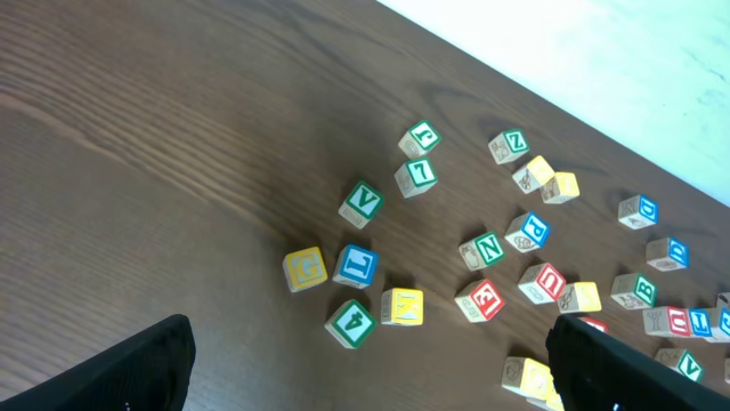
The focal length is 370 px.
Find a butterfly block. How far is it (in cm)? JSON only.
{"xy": [305, 272], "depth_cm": 31.6}
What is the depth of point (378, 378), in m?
0.334
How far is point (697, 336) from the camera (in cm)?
42.5
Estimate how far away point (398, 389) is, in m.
0.336
